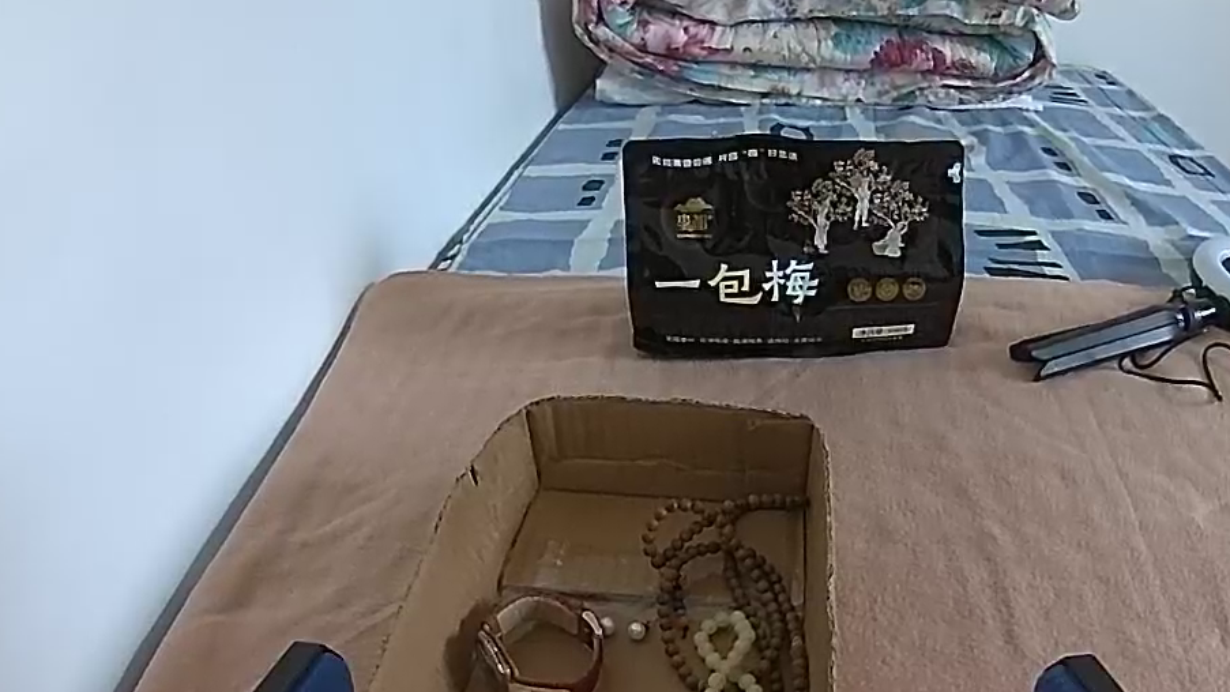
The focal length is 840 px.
> I want to know how far the folded floral quilt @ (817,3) is from the camera.
43 inches.
> I want to know how far the folded tripod is from the camera.
22 inches.
> I want to know how far the black snack bag is from the camera.
22 inches.
> I want to know how far the brown-strapped watch is from the camera.
15 inches.
> How long is the black snack bag, as best you can tell?
9 inches.
> the black snack bag how wide
6 inches.
